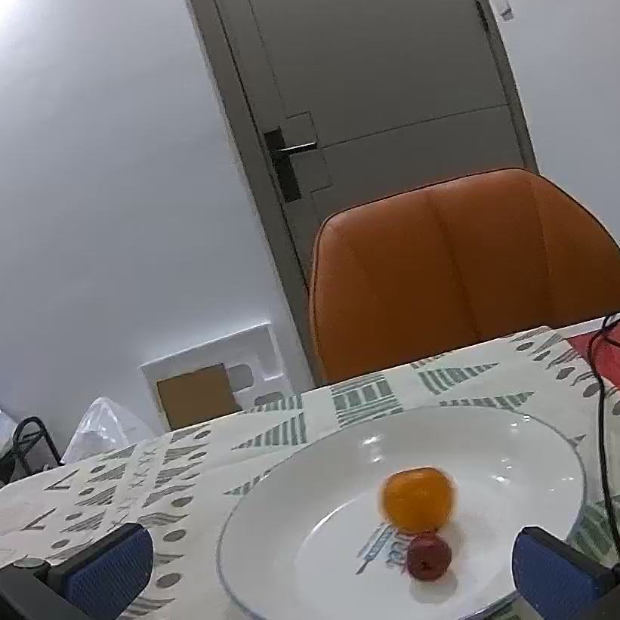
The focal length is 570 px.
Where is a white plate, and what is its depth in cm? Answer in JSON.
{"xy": [504, 469], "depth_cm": 33.0}
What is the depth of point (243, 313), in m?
1.785
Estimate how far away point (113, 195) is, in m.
1.636
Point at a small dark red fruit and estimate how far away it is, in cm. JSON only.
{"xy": [428, 557], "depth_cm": 27.7}
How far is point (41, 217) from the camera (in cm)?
164.6
